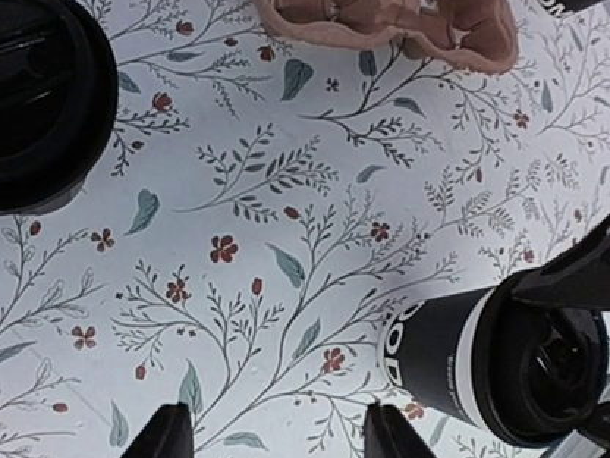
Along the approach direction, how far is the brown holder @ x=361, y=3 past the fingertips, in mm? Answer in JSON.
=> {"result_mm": 281}
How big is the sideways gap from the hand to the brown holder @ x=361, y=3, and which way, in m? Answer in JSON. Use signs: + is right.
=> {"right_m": 0.056}
